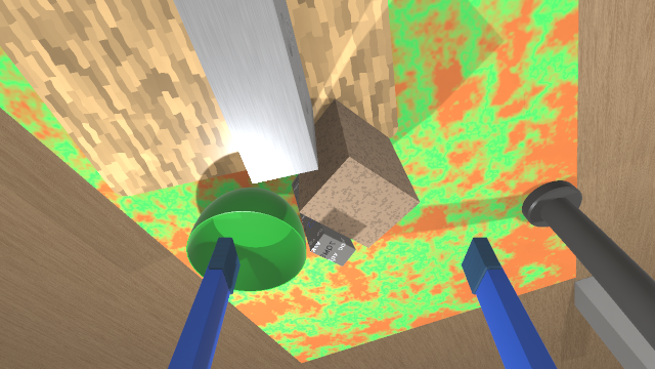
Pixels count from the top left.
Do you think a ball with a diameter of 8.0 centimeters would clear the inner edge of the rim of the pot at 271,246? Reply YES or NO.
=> YES
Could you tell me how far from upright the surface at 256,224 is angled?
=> approx. 90 degrees
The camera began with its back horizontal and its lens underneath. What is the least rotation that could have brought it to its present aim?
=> approx. 36 degrees
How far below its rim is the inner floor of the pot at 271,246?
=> approx. 7.7 centimeters
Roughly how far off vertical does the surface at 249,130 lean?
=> approx. 90 degrees
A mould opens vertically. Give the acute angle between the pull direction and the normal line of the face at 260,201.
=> approx. 83 degrees
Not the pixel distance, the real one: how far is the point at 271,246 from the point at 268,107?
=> approx. 35.1 centimeters
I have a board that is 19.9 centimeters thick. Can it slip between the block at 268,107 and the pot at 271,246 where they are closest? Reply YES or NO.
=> NO
